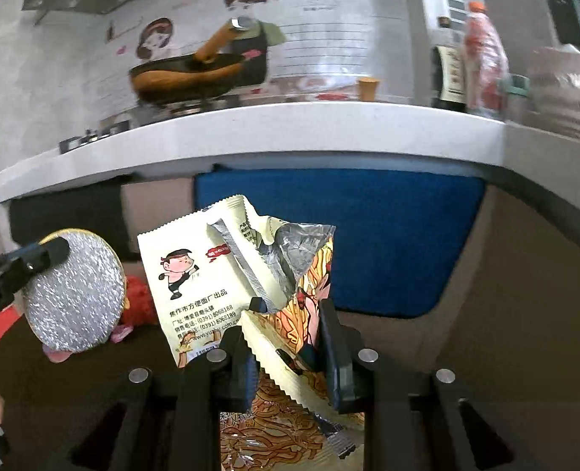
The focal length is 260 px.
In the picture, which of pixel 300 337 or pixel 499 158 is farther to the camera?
pixel 499 158

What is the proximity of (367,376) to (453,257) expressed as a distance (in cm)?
30.4

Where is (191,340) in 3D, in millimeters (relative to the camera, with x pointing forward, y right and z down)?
(116, -49, 52)

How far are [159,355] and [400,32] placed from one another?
1.050m

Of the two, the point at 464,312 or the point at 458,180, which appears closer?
the point at 458,180

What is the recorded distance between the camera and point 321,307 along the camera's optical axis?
0.107m

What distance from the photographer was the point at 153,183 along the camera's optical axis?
1.134 feet

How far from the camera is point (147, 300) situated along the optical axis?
0.409 metres

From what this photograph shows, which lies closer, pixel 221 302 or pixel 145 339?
pixel 221 302

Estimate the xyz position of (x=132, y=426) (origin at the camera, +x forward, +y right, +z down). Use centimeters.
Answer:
(4.3, -3.9, 4.7)

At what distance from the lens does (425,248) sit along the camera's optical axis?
11.99 inches

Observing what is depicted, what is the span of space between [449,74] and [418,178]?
380 millimetres

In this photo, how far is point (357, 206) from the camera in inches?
11.83

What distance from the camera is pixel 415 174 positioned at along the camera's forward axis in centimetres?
27.2

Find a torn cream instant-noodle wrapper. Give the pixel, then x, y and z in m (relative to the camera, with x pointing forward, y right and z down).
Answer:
[217,281], at (0.139, -0.040, 0.025)

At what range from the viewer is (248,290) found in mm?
134

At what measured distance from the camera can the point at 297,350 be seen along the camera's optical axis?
3.73 inches

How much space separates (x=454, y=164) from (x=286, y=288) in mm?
267
